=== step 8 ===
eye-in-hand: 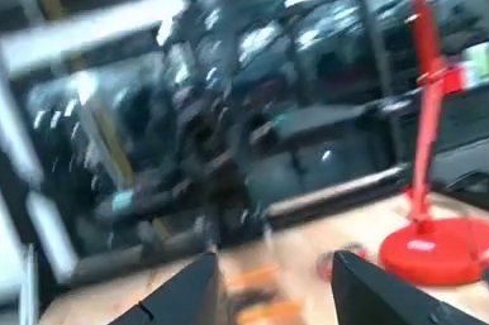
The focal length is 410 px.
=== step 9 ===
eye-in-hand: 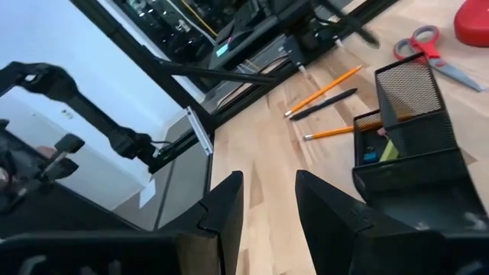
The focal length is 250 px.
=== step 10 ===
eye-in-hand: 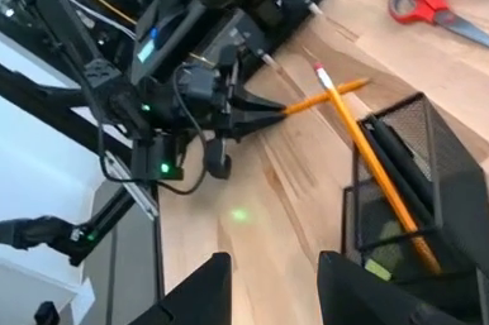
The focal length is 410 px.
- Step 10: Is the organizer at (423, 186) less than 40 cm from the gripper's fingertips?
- yes
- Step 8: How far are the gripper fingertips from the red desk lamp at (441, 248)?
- ~44.8 cm
